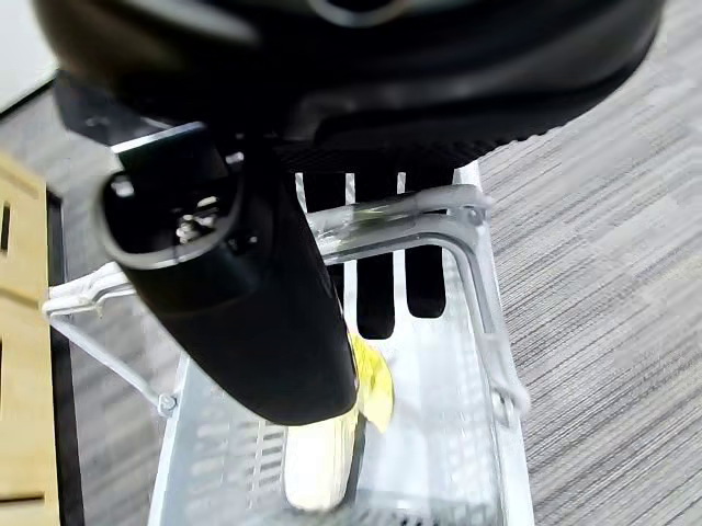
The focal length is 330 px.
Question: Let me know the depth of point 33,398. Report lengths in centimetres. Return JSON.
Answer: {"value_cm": 70.0}

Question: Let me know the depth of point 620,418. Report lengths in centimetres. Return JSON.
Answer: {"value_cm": 50.7}

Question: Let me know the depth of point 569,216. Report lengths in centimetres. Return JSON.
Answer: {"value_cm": 67.8}

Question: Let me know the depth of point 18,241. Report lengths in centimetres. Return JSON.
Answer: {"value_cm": 92.1}

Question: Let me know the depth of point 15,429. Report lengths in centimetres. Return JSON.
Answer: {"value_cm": 63.1}

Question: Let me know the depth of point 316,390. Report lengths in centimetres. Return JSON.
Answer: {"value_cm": 8.3}

